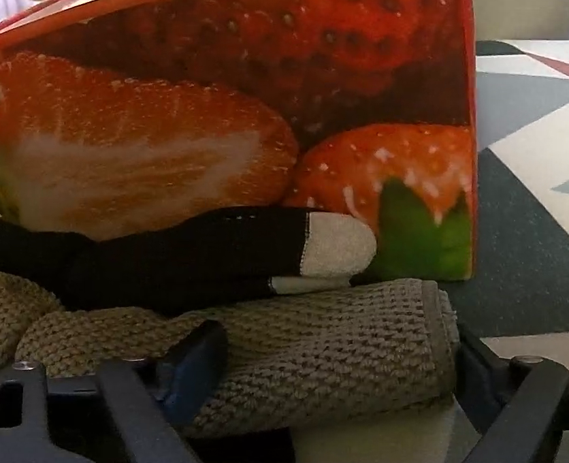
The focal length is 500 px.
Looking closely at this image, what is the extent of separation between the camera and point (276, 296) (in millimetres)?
163

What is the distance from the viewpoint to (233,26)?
0.481ft

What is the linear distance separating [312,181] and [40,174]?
0.406ft

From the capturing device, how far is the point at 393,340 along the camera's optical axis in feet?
0.448

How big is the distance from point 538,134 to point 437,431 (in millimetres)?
200

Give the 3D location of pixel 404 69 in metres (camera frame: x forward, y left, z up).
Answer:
(0.142, -0.035, 0.048)

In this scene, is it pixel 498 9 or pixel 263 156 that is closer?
pixel 263 156

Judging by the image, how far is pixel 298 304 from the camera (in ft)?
0.515

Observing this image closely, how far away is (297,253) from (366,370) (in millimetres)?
46

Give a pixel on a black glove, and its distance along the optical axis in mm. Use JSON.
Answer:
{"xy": [167, 257], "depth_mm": 183}

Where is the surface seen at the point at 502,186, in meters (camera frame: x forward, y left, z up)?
(0.235, -0.107, 0.022)

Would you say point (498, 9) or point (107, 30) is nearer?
point (107, 30)

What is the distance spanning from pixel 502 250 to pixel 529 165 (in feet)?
0.242

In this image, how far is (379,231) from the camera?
0.595 feet

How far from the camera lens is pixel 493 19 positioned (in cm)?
42.5

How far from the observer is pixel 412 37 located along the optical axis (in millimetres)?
135

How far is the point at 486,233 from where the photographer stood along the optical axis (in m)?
0.210
